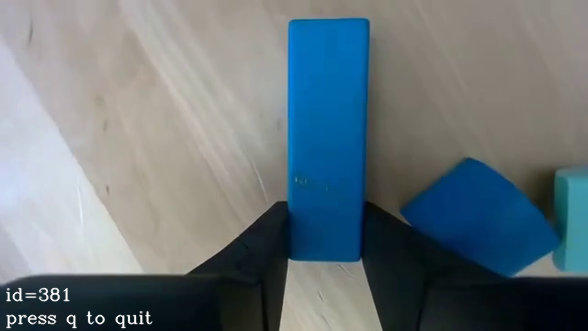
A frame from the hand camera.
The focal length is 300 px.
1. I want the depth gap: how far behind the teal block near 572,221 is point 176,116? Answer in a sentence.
Along the optical axis, point 176,116 is offset behind the teal block near 572,221 by 2.6 cm.
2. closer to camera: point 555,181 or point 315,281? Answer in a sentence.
Depth-wise, of point 555,181 and point 315,281, the nearer is point 555,181.
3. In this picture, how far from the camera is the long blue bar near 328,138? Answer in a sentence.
From the lens, the long blue bar near 328,138 is about 8.8 cm away.
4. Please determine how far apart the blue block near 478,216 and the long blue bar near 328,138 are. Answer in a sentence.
The estimated distance from the long blue bar near 328,138 to the blue block near 478,216 is 4.7 cm.
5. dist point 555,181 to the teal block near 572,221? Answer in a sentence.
The straight-line distance between point 555,181 and the teal block near 572,221 is 1.1 cm.
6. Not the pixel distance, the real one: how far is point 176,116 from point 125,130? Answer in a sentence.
The direct distance between point 176,116 and point 125,130 works out to 2.1 cm.
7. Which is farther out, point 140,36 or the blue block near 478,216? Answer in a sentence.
Given point 140,36 and the blue block near 478,216, the farther one from the lens is point 140,36.
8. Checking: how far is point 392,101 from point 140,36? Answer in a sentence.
The real-world distance between point 392,101 and point 140,36 is approximately 8.8 cm.
